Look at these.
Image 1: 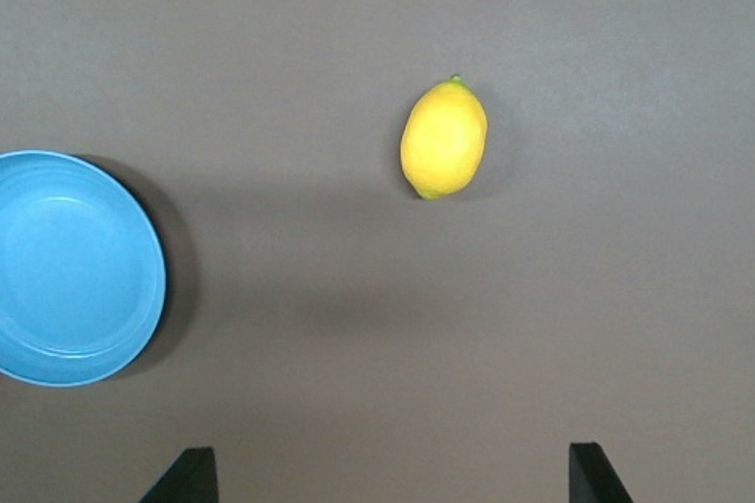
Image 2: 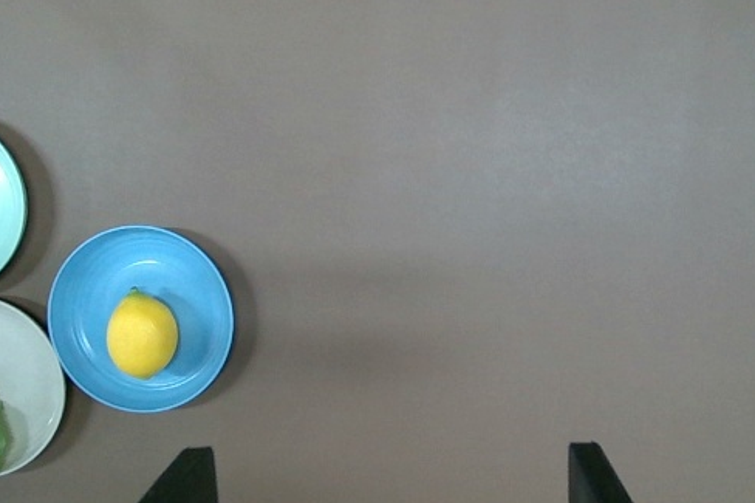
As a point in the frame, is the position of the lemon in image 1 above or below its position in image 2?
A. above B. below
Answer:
A
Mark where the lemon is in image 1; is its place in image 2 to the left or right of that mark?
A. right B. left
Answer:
B
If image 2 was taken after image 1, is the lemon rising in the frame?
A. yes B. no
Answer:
B
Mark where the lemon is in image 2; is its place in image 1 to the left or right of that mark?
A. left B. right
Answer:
B
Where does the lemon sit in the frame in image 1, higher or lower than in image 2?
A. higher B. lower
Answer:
A
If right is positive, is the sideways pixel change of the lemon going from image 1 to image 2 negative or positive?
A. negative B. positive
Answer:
A
